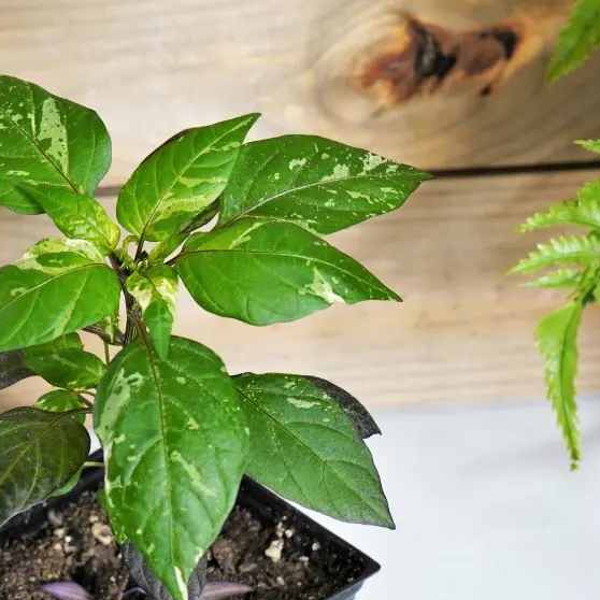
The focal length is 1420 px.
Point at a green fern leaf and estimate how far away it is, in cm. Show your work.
Pixel: (562, 370)
Opposite edges: (558, 310), (571, 469)
Span in pixels = sqrt((571 - 558)^2 + (469 - 310)^2) = 160 px
Actual span: about 5.2 cm
Depth = focal length * actual span / span in pixels = 1420 * 5.2 / 160 = 46.1 cm
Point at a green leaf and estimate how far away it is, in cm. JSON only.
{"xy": [171, 453], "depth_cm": 31.6}
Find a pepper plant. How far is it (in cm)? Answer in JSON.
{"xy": [130, 315], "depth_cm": 35.4}
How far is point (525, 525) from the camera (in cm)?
50.5
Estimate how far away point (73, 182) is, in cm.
35.1
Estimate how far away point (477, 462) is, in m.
0.53
